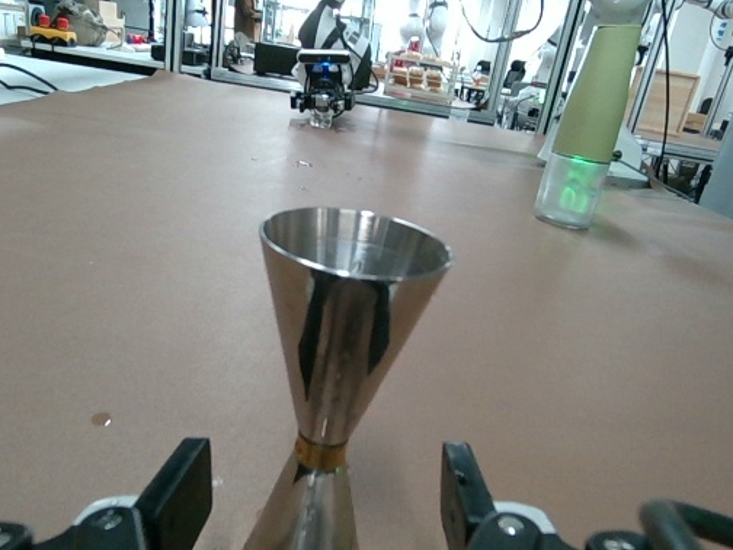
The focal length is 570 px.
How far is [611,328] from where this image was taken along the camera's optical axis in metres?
0.42

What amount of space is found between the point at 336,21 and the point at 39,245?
1.07 m

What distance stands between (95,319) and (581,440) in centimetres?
26.5

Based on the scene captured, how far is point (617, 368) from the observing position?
1.182 feet

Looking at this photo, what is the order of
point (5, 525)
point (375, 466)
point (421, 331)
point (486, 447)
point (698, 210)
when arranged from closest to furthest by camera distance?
point (5, 525)
point (375, 466)
point (486, 447)
point (421, 331)
point (698, 210)

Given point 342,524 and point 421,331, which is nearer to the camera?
point 342,524

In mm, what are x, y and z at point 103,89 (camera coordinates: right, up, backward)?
(-562, 397, -1188)

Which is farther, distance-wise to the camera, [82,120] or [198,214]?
[82,120]

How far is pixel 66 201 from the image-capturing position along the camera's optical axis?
0.48m

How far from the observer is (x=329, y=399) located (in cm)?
14.3

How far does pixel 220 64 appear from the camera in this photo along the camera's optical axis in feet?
7.52

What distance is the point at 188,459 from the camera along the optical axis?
144mm

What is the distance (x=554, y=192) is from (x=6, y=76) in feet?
3.64

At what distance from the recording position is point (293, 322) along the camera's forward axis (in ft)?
0.43

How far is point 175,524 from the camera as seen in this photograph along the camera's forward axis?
0.13m

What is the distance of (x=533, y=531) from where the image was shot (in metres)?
0.11

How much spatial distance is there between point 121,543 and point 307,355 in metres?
0.05

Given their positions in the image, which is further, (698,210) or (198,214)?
(698,210)

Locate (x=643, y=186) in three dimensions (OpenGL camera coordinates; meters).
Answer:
(0.545, 0.173, -1.109)

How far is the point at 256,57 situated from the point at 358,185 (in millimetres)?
1777

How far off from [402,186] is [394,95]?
1.90 metres

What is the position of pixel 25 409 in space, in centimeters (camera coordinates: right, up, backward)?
(-14.3, -5.6, -23.3)

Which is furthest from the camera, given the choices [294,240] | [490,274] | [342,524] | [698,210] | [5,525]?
[698,210]
